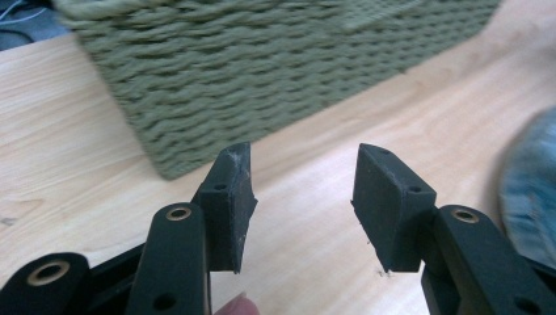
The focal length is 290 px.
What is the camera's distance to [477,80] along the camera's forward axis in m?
0.280

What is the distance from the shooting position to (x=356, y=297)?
16.6 cm

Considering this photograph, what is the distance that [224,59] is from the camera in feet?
0.533

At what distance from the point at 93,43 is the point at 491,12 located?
0.377 metres

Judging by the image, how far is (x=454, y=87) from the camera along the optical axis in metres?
0.274

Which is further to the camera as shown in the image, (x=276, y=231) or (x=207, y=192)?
(x=276, y=231)

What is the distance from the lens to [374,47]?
9.05 inches

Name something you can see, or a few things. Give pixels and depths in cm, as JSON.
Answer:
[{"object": "basket", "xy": [262, 72], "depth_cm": 18.6}, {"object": "folded jeans", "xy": [531, 190], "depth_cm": 18.1}]

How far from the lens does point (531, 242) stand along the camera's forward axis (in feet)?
0.545

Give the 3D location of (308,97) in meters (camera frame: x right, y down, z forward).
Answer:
(0.024, -0.048, 0.226)

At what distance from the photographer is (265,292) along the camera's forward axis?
16.6 centimetres

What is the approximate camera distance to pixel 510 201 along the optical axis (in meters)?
0.184

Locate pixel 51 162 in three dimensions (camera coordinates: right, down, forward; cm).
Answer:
(-16.9, 0.3, 21.1)

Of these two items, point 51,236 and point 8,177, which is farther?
point 8,177

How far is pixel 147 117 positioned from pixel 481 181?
0.237 meters

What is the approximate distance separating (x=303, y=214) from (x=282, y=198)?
0.018 meters

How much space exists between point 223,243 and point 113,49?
0.343ft

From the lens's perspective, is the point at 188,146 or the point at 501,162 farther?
the point at 501,162
